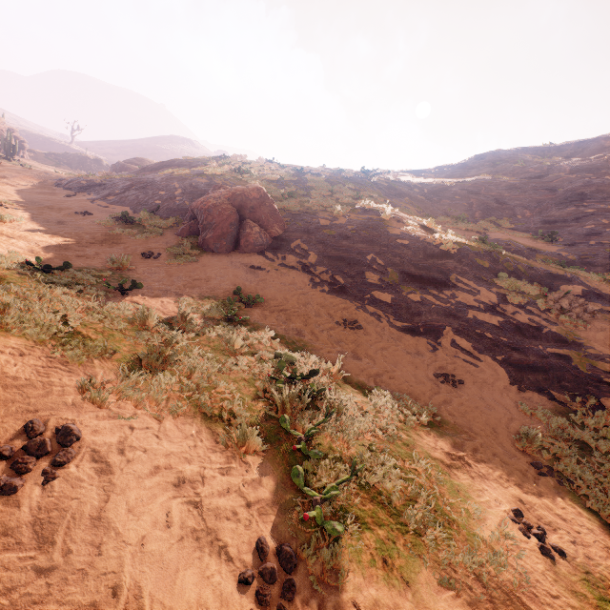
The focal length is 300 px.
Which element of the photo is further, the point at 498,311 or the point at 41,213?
the point at 41,213

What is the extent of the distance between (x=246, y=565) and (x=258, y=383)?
8.28 feet

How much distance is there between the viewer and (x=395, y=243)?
12.2 meters

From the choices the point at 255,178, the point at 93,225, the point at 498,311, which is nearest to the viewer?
the point at 498,311

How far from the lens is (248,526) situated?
8.39 feet

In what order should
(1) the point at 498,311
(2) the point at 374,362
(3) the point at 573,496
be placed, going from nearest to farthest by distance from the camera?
(3) the point at 573,496, (2) the point at 374,362, (1) the point at 498,311

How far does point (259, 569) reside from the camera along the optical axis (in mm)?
2258

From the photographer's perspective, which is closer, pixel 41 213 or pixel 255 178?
pixel 41 213

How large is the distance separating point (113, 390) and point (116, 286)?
4.41 metres

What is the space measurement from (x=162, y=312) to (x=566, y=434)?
27.3 ft

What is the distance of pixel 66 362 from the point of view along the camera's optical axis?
3.67 m

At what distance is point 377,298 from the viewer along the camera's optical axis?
9.72 meters

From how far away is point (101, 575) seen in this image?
1.90 m

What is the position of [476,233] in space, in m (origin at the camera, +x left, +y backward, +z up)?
(-9.35, -16.67, 3.88)

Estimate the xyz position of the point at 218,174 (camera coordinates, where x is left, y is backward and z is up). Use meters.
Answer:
(5.32, -18.81, 8.02)

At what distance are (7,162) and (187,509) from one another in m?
43.1

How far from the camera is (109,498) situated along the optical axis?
2.36 m

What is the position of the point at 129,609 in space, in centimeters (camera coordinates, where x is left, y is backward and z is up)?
(105, -182, -182)

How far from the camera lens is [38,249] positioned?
7910 mm

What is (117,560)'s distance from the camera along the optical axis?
6.55 feet

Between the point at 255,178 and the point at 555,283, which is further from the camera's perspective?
the point at 255,178

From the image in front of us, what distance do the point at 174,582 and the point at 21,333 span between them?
353 centimetres

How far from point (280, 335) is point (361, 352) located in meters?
1.95
